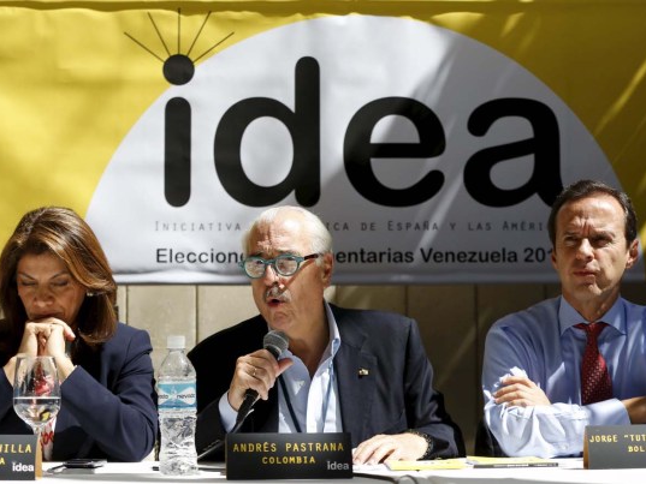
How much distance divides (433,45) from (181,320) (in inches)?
54.9

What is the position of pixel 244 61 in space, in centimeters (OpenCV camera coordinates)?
(-27, -61, 404)

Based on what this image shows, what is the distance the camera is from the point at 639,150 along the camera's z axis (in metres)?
4.03

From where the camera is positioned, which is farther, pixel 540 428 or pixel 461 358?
pixel 461 358

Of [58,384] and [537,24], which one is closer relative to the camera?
[58,384]

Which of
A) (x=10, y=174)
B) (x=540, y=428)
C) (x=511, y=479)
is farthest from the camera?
(x=10, y=174)

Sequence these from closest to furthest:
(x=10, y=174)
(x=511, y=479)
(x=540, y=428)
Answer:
(x=511, y=479), (x=540, y=428), (x=10, y=174)

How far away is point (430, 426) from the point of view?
3179 mm

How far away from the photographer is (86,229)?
3373 mm

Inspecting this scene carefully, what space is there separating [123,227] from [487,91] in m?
1.32

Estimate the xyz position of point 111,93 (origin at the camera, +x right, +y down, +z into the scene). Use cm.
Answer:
(-71, -50, 402)

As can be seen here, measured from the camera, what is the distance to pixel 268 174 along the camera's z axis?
13.3 feet

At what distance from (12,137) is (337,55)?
1131mm

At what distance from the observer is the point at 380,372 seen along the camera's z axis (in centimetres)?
329

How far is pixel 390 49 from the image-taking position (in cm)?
404

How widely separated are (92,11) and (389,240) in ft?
4.17

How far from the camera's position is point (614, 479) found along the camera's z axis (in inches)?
93.2

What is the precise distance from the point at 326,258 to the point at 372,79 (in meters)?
0.96

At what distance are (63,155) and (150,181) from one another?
1.00 ft

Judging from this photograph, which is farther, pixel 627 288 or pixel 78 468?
pixel 627 288

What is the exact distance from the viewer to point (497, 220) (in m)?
4.04

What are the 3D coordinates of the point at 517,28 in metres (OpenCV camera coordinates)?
(0.66, -0.73, 4.04)

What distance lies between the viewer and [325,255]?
3.31m
